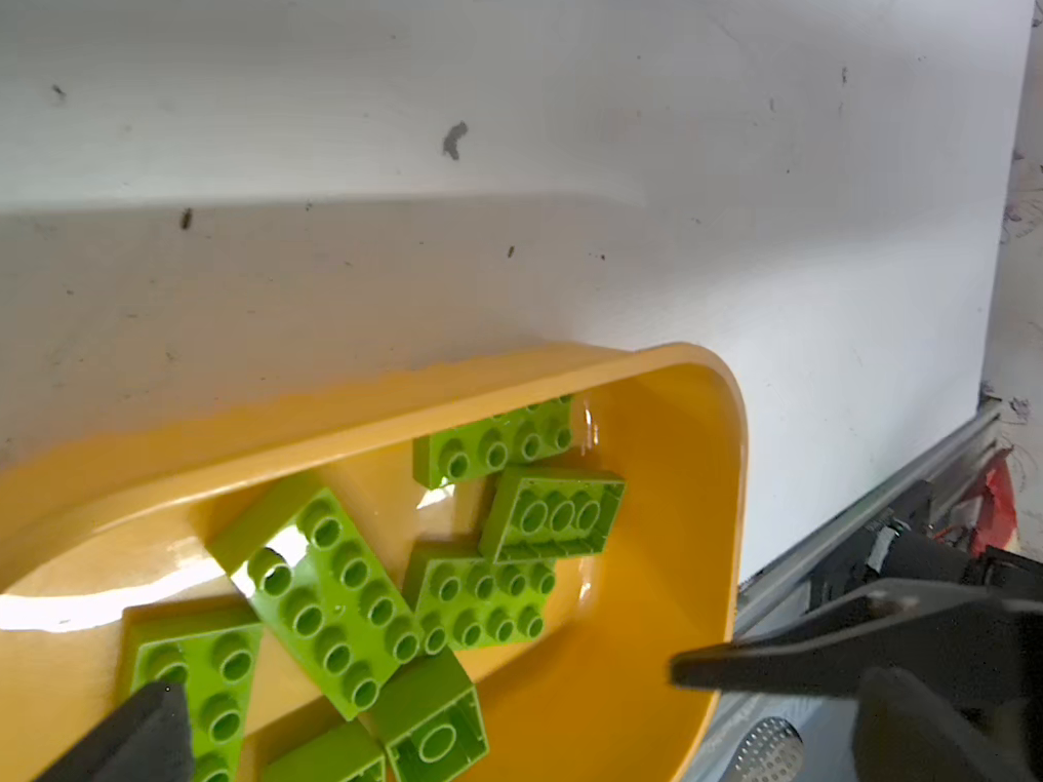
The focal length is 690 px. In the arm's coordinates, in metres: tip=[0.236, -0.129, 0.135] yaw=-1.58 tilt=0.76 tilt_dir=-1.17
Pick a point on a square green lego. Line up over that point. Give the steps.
Square green lego: pixel (327, 781)
Going straight down, the gripper lands at: (230, 450)
Gap right in the image ≈ 0.014 m
Gap up in the image ≈ -0.096 m
Image right, in the arm's axes = (cos(yaw), sin(yaw)) = (cos(-1.58), sin(-1.58)) = (-0.009, -1.000)
Image up, in the arm's axes = (-sin(yaw), cos(yaw)) = (1.000, -0.009)
Move = gap right × image right + gap up × image up = 0.014 × (-0.009, -1.000) + (-0.096) × (1.000, -0.009) = (-0.096, -0.013) m
Goal = tip + move = (0.236, -0.129) + (-0.096, -0.013) = (0.140, -0.142) m
Length of the move = √((-0.096)² + (-0.013)²) = 0.097 m
Lined up before the move (within 0.02 m)? 0.097 ≥ 0.02, so no
